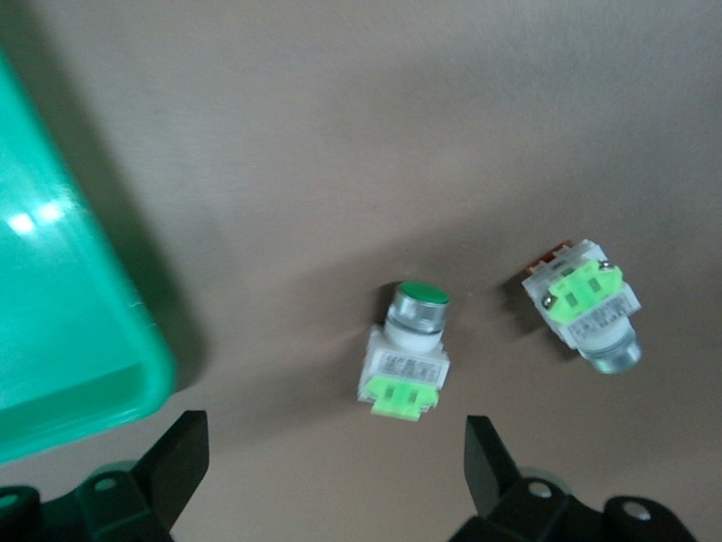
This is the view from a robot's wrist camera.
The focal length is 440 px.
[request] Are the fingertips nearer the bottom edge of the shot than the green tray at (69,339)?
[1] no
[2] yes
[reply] [2]
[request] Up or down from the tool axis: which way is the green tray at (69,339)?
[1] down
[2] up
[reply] [2]
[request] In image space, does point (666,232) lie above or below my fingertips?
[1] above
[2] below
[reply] [1]
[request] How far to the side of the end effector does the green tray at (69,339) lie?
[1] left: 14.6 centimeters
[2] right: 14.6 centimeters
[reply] [1]
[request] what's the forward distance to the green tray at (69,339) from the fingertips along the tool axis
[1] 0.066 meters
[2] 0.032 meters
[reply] [1]
